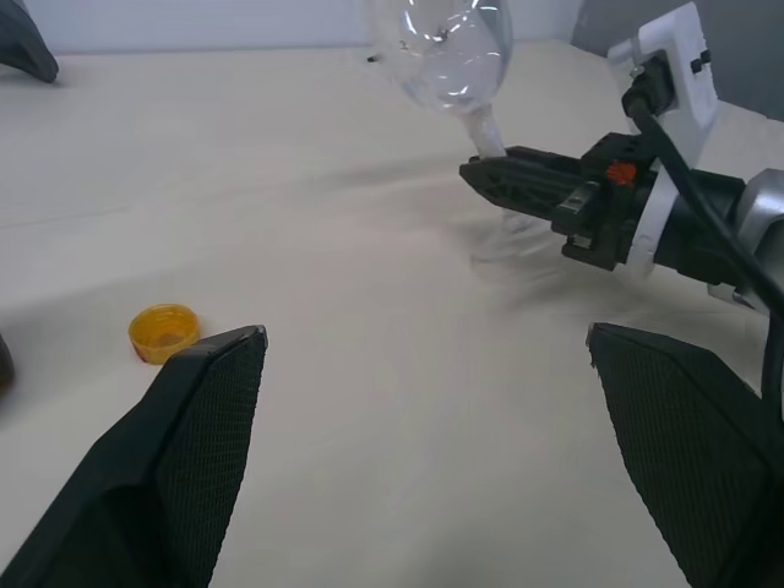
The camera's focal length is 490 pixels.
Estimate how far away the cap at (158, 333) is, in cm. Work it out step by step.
Real span ≈ 3.4 cm
Endpoints: (133, 349), (192, 312)
Span in the image = √((192 − 133)² + (349 − 312)²) = 70 px
Distance = focal length × real span ÷ span in the image = 490 × 3.4 ÷ 70 = 23.8 cm
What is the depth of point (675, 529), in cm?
7.4
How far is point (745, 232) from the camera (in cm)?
20.7
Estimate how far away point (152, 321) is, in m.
0.249
